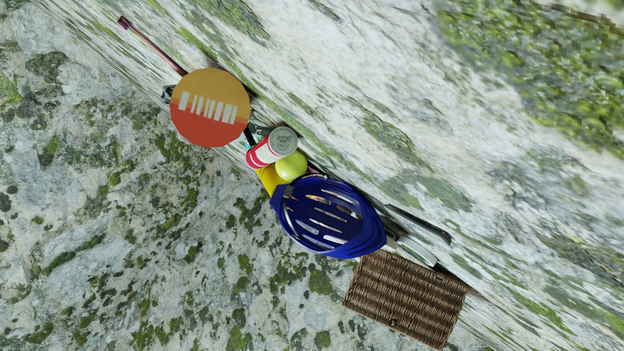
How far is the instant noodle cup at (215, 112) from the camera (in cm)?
76.3
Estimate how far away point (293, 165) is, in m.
0.877
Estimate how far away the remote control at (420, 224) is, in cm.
74.5
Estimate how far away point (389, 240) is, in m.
1.017
